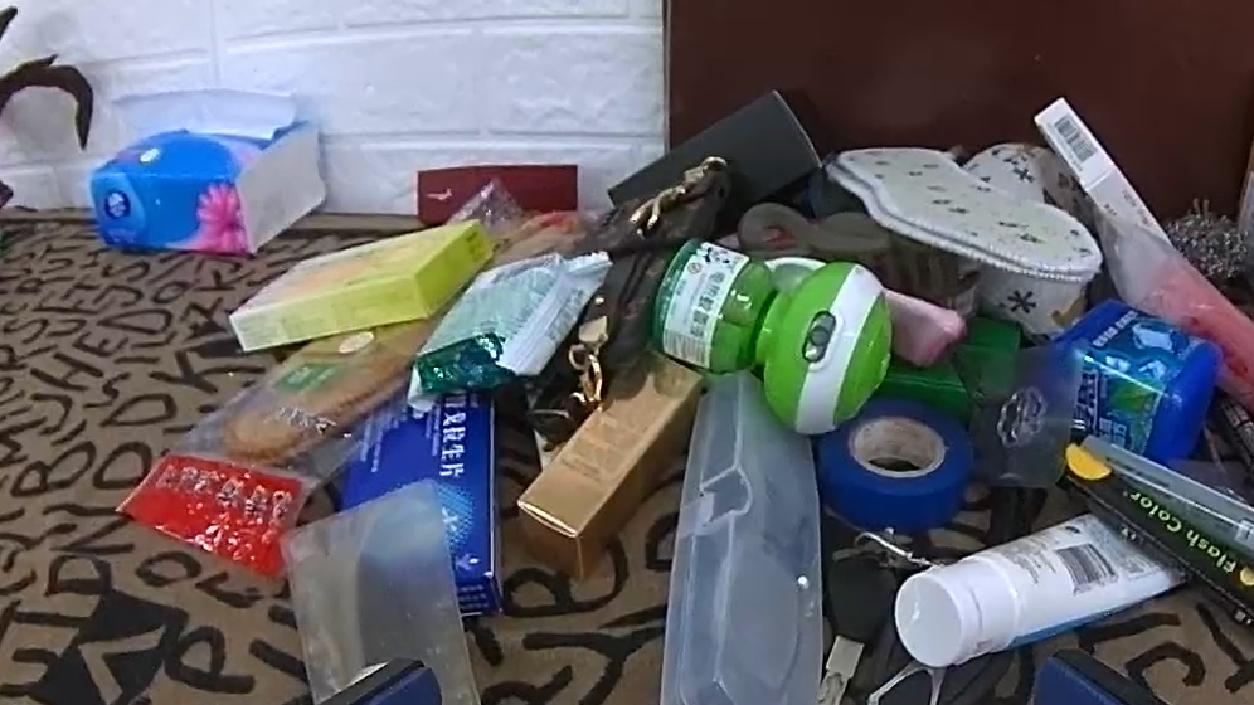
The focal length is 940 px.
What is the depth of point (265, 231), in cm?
53.4
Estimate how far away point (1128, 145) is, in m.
0.50
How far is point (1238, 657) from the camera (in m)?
0.28
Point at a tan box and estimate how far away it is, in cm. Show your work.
Position in the image: (602, 473)
Edge pixels: (536, 557), (686, 367)
Size in the image = √((686 - 536)² + (557 - 367)²) = 242 px
Actual size ≈ 8.9 cm
Depth = focal length × actual size / size in the image = 940 × 8.9 / 242 = 34.6 cm
